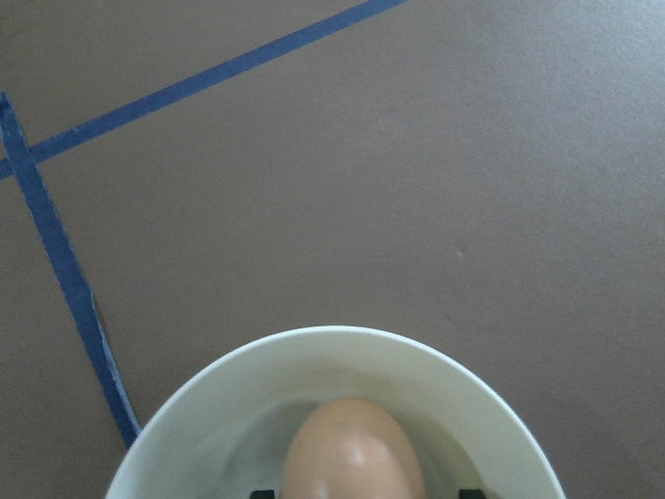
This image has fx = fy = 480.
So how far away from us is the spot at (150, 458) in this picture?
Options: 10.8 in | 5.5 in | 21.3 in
5.5 in
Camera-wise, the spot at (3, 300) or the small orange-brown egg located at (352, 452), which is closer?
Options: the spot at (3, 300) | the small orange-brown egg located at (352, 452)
the small orange-brown egg located at (352, 452)
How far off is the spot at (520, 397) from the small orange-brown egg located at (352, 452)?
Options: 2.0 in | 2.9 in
2.9 in
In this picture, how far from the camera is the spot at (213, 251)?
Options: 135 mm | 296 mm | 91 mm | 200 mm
200 mm
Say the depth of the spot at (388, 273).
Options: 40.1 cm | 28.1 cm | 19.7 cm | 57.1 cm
19.7 cm
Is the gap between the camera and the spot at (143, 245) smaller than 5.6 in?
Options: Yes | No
No
